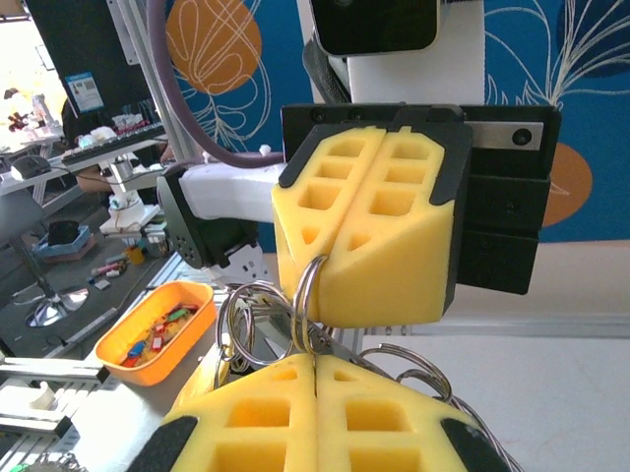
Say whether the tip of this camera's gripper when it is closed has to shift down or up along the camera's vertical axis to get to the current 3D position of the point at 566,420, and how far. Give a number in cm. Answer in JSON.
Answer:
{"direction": "down", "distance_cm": 22.9}

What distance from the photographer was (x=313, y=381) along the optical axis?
0.252 ft

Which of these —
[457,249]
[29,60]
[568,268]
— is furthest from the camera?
[29,60]

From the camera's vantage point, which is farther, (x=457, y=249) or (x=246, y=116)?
(x=246, y=116)

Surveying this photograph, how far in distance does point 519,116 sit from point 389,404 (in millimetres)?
111

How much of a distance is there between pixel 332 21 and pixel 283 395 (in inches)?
4.69

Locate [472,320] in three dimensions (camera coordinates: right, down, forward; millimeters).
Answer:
(309, 164, 750)

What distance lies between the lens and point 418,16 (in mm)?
121

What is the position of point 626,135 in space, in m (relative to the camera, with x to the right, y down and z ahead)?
(0.467, -0.150, 0.571)

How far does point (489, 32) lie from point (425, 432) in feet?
2.031

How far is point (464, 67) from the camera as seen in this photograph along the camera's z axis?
13.6 cm

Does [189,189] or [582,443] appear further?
[582,443]

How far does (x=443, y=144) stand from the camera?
113 mm

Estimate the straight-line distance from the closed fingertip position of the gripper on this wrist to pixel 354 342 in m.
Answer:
0.672

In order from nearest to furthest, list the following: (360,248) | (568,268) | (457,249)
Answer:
(360,248) → (457,249) → (568,268)

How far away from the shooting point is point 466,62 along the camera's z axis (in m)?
0.135

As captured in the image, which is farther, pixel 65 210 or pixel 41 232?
pixel 65 210

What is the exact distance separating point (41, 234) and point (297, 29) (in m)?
3.419

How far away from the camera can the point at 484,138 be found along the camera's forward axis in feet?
0.453

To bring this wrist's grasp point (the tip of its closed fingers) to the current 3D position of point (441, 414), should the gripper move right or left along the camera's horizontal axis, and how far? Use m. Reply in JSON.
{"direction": "right", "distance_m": 0.020}

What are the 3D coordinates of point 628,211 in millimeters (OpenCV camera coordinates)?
(519, -40, 630)

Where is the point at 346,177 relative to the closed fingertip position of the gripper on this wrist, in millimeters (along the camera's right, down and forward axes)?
(9, -51, 19)

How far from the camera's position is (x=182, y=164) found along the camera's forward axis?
16.23 inches

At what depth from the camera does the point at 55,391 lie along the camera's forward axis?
762 millimetres

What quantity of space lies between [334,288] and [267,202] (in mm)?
266

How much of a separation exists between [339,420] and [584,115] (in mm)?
676

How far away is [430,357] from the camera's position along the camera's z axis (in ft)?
2.230
